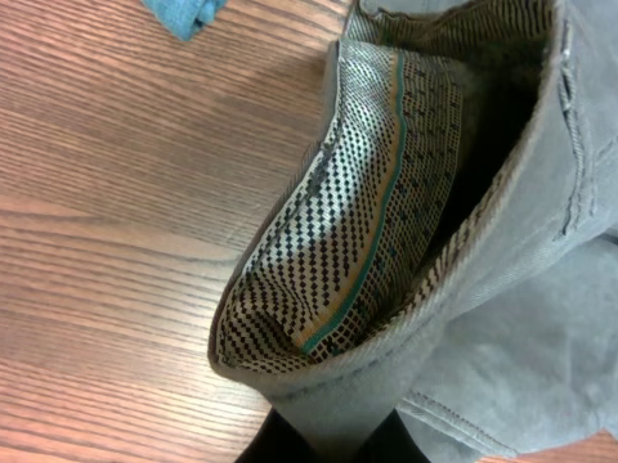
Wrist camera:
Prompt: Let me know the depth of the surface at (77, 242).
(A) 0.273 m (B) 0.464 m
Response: (A) 0.273 m

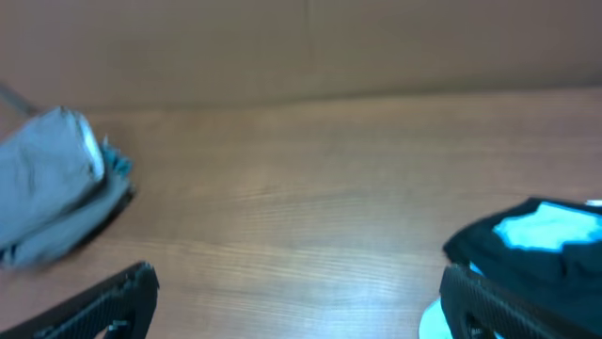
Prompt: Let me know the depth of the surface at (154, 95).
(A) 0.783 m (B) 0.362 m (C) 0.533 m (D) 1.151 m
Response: (A) 0.783 m

